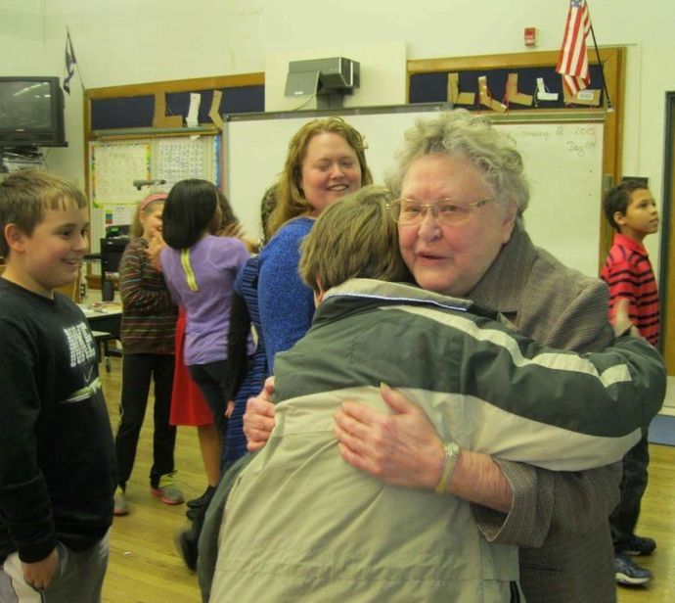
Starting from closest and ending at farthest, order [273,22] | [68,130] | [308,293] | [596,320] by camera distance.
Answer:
[596,320] → [308,293] → [273,22] → [68,130]

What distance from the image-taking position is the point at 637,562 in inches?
129

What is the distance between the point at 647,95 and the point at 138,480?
13.7 ft

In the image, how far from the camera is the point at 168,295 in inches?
150

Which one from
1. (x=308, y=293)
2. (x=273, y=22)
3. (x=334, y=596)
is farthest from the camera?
(x=273, y=22)

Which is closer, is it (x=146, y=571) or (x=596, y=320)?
(x=596, y=320)

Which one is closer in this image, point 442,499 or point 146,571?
point 442,499

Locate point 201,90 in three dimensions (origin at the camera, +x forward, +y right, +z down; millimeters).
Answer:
(7098, -1235, -1908)

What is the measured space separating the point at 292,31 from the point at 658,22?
2922mm

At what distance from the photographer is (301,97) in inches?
249

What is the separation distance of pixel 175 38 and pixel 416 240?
6.67m

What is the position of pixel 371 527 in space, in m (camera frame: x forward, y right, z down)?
(1.00, 0.04, 0.29)

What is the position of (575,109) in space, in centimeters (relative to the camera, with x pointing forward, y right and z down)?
(552, 168, -135)

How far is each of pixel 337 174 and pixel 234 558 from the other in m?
1.23

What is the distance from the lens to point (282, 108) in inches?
262

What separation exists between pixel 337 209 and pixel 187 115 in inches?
247

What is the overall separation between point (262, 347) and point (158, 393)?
1852mm

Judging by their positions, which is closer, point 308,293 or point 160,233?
point 308,293

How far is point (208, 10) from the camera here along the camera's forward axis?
709 centimetres

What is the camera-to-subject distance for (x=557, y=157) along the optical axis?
18.2 ft

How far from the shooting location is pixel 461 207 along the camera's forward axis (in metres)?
1.27

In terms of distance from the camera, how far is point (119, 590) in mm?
3055

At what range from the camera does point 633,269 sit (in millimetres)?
3174
